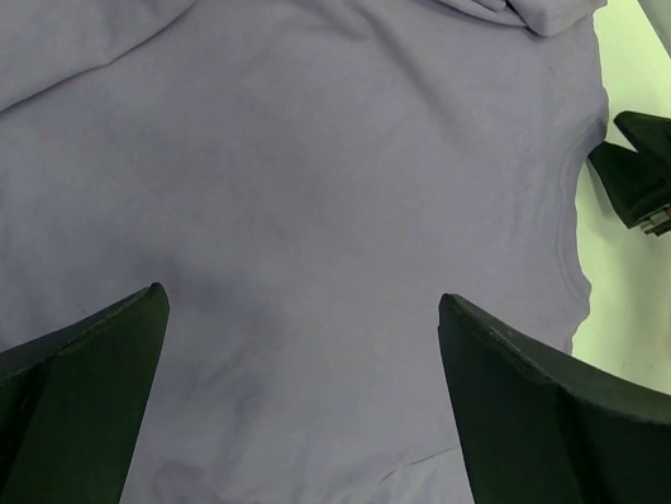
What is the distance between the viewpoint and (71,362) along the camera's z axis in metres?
0.09

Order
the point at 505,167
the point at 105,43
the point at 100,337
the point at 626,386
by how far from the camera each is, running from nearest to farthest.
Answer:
1. the point at 626,386
2. the point at 100,337
3. the point at 105,43
4. the point at 505,167

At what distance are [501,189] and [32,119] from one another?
1.084 feet

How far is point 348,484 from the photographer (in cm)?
36.1

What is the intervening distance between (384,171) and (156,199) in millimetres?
153

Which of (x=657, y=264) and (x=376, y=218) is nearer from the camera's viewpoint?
(x=376, y=218)

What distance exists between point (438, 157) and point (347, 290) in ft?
0.39

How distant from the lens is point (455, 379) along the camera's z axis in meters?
0.13

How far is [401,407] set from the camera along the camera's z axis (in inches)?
14.80

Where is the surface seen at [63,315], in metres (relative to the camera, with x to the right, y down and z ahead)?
(-0.137, 0.032, 0.244)

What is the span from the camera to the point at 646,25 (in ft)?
1.59

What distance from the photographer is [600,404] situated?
71mm

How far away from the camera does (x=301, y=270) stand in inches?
12.39

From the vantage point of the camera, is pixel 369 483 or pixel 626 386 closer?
pixel 626 386

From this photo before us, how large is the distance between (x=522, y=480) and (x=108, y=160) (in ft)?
0.76

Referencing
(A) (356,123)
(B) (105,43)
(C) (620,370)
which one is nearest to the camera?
(B) (105,43)

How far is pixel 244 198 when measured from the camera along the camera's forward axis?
0.29 meters

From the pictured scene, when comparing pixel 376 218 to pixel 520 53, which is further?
pixel 520 53

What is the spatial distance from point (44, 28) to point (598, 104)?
0.45 m

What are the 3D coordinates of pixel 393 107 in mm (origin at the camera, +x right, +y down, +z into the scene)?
(39, -98, 335)

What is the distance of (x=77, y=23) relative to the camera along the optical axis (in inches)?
9.03

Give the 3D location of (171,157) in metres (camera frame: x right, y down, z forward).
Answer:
(-0.088, -0.051, 0.262)

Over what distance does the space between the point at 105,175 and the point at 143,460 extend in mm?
159
